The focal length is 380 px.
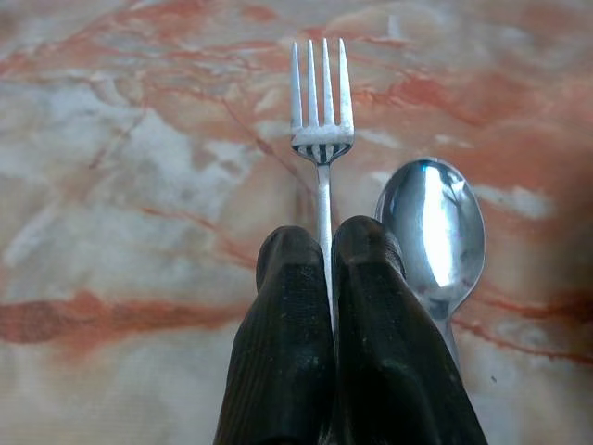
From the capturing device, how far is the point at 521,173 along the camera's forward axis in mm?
173

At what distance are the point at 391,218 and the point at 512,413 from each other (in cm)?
7.3

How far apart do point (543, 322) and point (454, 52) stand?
171mm

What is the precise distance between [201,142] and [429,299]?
0.131 m

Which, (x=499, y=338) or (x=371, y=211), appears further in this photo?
(x=371, y=211)

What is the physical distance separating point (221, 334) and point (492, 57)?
0.725 feet

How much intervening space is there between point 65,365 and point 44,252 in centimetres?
5.1

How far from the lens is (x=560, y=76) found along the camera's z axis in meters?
0.215

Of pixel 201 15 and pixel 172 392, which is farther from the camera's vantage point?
pixel 201 15

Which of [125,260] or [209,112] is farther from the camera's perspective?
[209,112]

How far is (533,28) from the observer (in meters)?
0.245

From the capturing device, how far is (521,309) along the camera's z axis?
0.135 metres

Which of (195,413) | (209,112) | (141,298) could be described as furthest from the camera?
(209,112)

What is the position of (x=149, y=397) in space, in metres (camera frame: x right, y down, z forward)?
(-0.049, 0.058, 0.122)

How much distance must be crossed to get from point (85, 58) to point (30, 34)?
0.185 feet

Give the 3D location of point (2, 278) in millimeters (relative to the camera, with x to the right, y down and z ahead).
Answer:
(-117, 23, 148)

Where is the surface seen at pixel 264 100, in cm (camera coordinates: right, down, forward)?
(-1.9, -6.6, 20.8)

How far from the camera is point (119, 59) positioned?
0.236 m

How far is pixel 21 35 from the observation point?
255 mm

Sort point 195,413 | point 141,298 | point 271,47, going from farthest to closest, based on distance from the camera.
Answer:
point 271,47 > point 141,298 > point 195,413

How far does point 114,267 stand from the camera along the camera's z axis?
150 mm

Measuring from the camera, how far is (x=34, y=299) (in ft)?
0.467

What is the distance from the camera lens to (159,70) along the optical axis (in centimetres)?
22.8
